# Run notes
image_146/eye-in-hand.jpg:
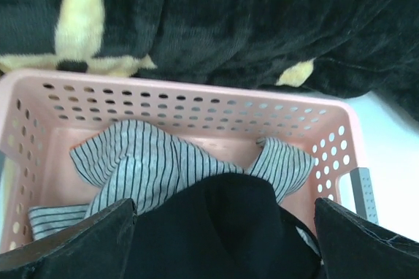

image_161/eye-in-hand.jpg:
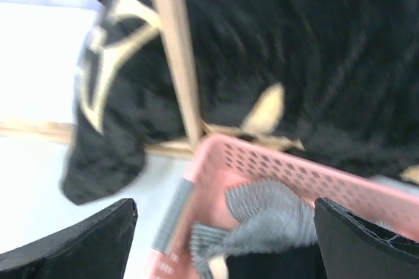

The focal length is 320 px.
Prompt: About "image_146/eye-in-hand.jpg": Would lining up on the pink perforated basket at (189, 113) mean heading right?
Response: No.

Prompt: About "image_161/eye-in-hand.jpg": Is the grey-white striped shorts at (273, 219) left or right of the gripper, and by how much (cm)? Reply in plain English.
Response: I'd say 5.2 cm right.

